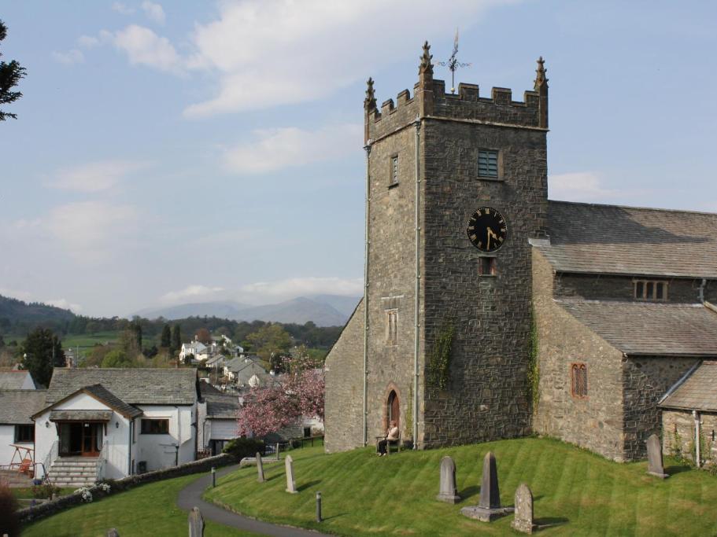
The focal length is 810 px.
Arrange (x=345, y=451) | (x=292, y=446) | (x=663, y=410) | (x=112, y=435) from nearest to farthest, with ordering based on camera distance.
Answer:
1. (x=663, y=410)
2. (x=345, y=451)
3. (x=112, y=435)
4. (x=292, y=446)

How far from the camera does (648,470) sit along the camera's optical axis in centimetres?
2659

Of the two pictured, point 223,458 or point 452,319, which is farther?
point 223,458

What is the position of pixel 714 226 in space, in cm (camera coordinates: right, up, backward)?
(1668, 199, -3806)

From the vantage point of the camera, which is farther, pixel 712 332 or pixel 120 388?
pixel 120 388

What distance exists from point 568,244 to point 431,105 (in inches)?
317

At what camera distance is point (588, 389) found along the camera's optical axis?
96.3 ft

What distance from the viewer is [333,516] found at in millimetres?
26119

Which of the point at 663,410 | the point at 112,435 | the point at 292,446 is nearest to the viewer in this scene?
the point at 663,410

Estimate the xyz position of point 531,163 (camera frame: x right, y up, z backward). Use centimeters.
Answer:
(706, 427, -3304)

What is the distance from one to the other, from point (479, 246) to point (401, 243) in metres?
3.13

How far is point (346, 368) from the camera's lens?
127 ft

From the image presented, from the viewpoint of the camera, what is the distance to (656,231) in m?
36.1

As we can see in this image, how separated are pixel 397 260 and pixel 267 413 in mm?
28028

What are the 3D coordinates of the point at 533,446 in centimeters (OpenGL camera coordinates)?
(650, -665, -3014)

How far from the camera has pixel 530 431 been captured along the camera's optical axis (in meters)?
31.9

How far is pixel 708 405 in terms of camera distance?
26812 mm

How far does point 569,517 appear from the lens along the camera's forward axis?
2370 centimetres

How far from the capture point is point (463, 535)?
22951 mm

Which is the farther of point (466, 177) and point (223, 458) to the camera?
point (223, 458)

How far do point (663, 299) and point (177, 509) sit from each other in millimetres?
21378

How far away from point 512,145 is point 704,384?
11670 mm

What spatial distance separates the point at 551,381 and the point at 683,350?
16.2 feet
